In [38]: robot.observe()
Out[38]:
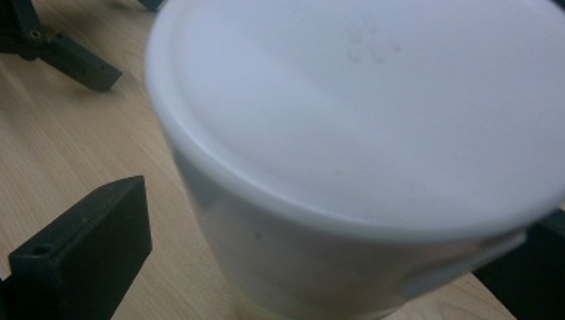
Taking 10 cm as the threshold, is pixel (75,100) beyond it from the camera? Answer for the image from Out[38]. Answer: yes
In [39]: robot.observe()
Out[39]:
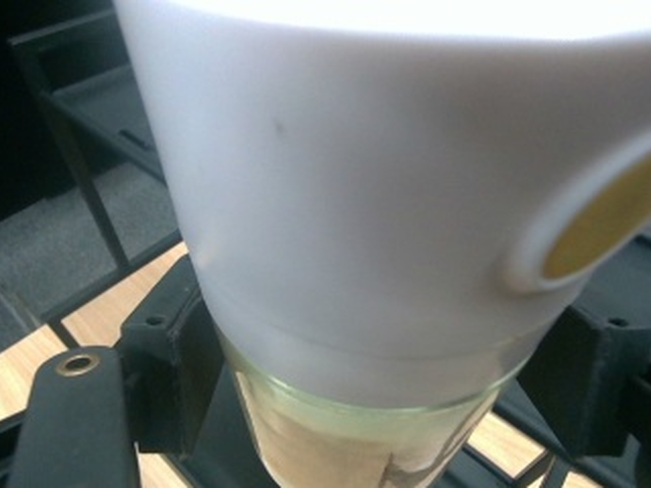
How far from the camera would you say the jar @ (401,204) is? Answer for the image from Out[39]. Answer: about 4.1 cm
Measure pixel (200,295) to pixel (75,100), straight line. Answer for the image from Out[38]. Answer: about 15.3 cm
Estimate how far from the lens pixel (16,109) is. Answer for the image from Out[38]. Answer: about 20.7 cm
